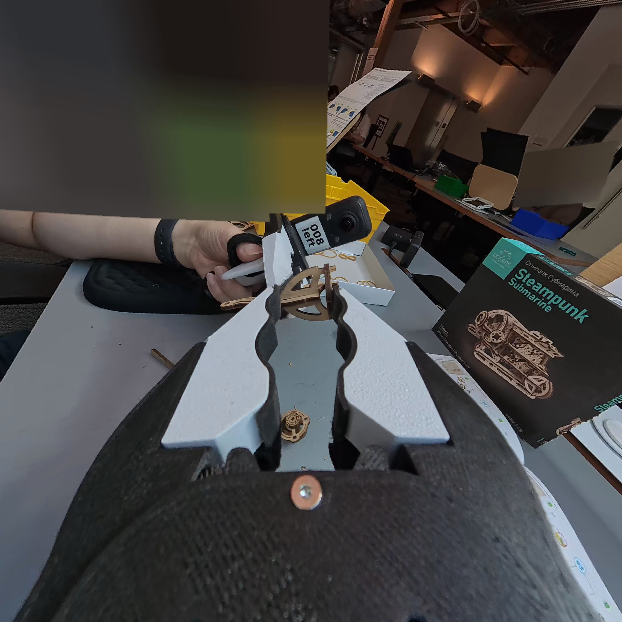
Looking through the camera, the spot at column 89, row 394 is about 21.9 cm away.
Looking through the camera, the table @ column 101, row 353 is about 24.9 cm away.
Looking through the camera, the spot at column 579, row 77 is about 349.4 cm away.
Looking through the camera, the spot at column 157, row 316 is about 30.1 cm away.
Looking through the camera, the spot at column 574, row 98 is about 353.4 cm away.
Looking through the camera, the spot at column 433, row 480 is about 5.5 cm away.
